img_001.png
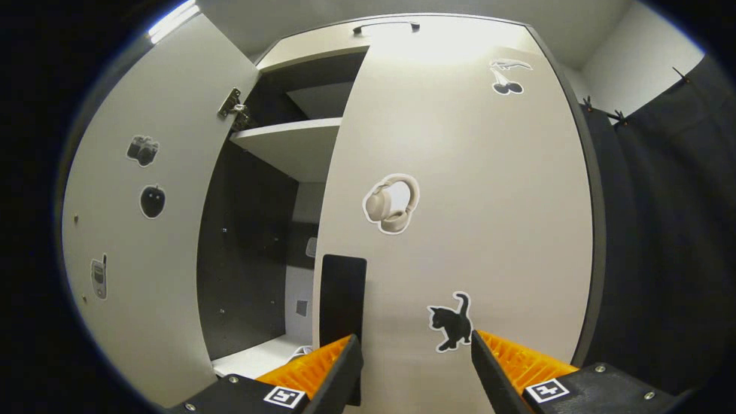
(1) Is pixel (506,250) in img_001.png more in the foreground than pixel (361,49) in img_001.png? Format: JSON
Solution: {"answer": true}
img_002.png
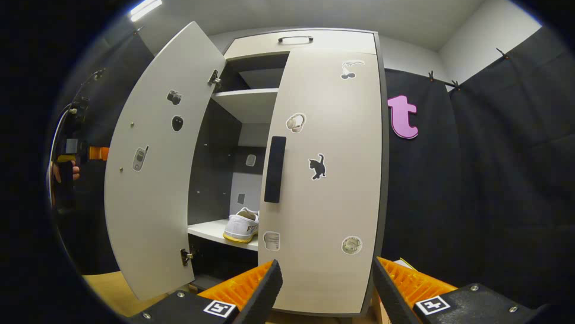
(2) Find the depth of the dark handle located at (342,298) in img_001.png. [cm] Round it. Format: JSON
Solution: {"answer_cm": 16}
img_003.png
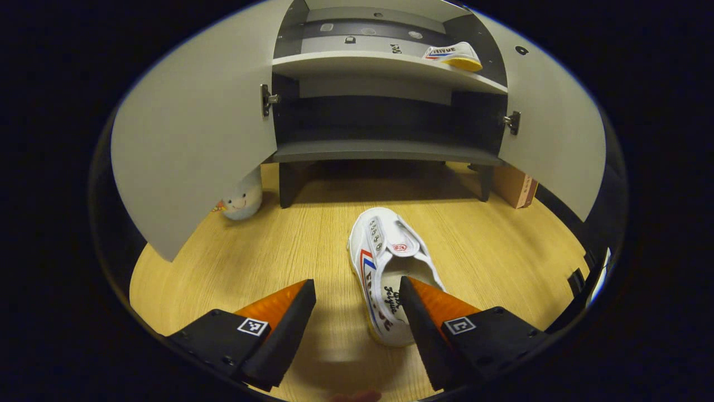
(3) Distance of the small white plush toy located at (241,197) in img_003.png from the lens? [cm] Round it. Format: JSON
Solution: {"answer_cm": 27}
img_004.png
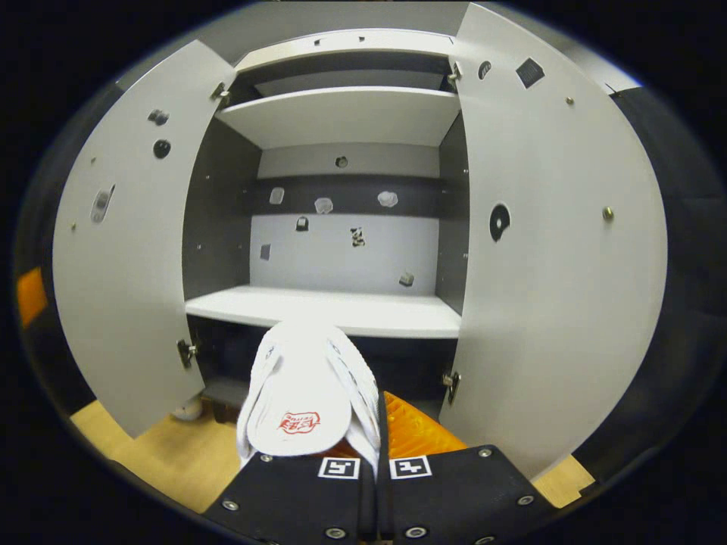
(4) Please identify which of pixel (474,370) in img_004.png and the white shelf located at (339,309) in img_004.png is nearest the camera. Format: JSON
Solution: {"answer": "pixel (474,370) in img_004.png"}
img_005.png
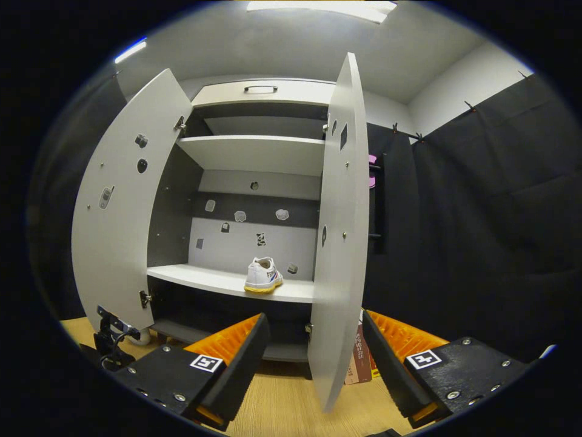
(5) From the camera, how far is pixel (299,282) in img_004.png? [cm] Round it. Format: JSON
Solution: {"answer_cm": 61}
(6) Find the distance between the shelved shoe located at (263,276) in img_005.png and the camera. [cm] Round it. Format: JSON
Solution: {"answer_cm": 41}
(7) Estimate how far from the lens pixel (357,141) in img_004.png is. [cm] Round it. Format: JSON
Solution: {"answer_cm": 56}
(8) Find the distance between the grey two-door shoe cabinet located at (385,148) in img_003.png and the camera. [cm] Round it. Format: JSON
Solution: {"answer_cm": 28}
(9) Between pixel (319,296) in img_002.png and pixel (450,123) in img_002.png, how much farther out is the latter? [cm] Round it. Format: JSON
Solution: {"answer_cm": 42}
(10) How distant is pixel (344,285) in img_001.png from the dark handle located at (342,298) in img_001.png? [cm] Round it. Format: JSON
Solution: {"answer_cm": 1}
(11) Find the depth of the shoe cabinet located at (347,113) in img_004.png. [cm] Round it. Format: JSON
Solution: {"answer_cm": 41}
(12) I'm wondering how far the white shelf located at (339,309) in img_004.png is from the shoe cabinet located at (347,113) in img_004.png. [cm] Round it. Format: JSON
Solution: {"answer_cm": 46}
